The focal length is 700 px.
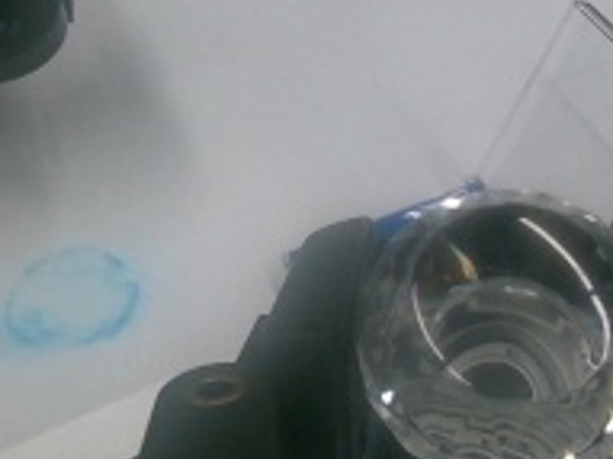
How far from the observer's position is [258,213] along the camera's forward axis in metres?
0.302

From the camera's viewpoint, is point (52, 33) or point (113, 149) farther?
point (113, 149)

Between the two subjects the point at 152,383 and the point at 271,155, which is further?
the point at 271,155

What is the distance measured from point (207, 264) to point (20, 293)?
2.73 inches

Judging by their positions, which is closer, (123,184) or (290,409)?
(290,409)

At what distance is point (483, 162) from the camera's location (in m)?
0.309

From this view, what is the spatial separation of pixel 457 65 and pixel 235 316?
173 mm

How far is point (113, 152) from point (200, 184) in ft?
0.146

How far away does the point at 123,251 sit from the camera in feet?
0.971

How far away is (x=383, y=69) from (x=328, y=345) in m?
0.293

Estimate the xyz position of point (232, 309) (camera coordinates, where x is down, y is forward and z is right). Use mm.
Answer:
(31, 275, -27)

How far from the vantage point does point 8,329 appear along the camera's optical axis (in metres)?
0.279

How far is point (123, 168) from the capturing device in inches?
12.74

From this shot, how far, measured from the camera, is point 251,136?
13.01 inches

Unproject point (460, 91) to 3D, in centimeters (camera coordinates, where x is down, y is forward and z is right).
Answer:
(-6.8, 33.9, 7.6)

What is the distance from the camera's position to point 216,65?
1.187ft

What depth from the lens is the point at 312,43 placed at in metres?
0.368

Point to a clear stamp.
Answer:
[505, 338]
